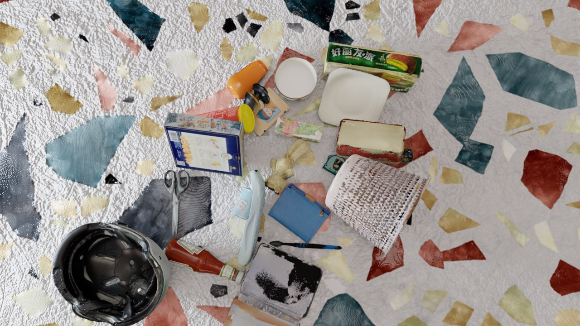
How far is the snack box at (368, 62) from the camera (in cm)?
108.6
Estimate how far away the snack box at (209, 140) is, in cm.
103.4
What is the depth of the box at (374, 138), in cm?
106.0
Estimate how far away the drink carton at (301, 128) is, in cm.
109.9
